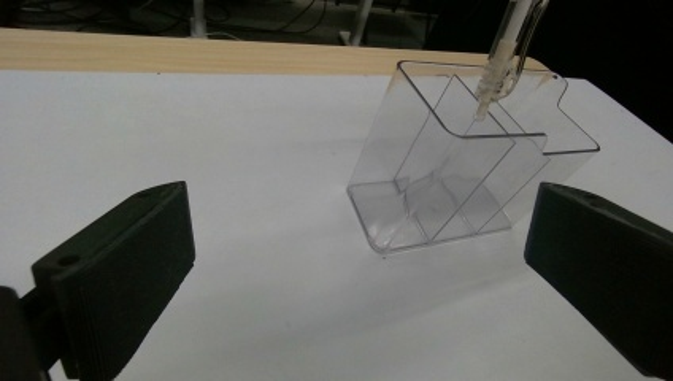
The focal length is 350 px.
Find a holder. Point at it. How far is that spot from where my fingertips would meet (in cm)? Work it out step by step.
Where the fingertips would meet: at (366, 213), depth ~ 11.4 cm
Holder: at (449, 172), depth ~ 17.0 cm
Forward = object depth - fingertip depth = 17.0 - 11.4 = 5.6 cm
Right of the fingertips ~ 4.6 cm
Down from the fingertips ~ -1.7 cm
Total distance = sqrt(forward**2 + right**2 + down**2) = sqrt(5.6**2 + 4.6**2 + (-1.7)**2) = 7.4 cm
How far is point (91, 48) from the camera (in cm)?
31.6
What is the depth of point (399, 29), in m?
2.019
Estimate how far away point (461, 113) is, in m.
0.201
